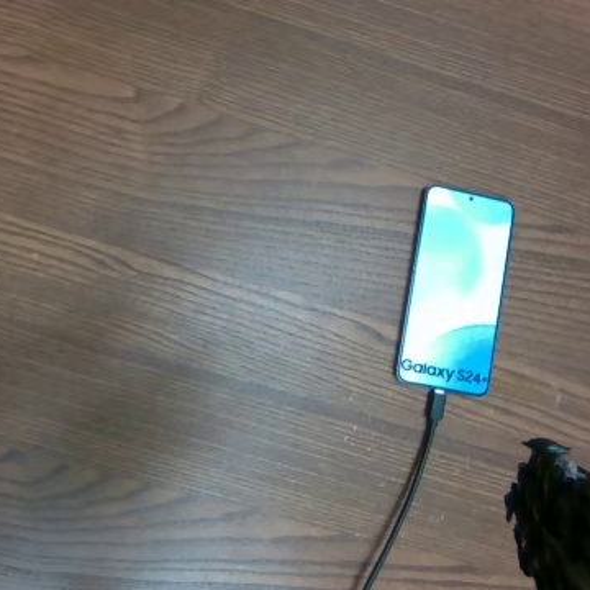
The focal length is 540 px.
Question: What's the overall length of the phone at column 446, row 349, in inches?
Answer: roughly 6.1 in

